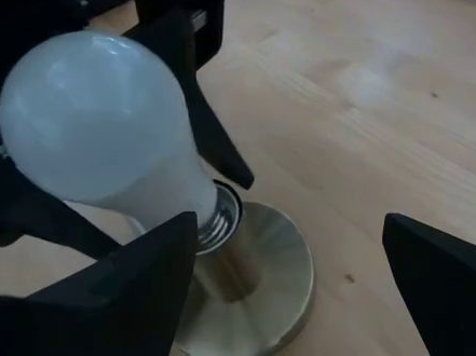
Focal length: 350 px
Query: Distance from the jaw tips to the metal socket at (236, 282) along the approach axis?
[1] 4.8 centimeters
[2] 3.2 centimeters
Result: 1
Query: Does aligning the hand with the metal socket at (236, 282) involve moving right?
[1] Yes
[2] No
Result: 2
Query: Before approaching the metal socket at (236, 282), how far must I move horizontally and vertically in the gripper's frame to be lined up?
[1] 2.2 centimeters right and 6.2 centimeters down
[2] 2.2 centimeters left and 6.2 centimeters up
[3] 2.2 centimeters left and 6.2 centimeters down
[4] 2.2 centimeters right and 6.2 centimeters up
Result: 3
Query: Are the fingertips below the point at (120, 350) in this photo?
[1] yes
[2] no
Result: 2
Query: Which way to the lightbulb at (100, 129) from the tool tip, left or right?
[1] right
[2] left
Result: 2
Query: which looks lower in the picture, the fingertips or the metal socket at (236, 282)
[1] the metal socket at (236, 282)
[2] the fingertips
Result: 1
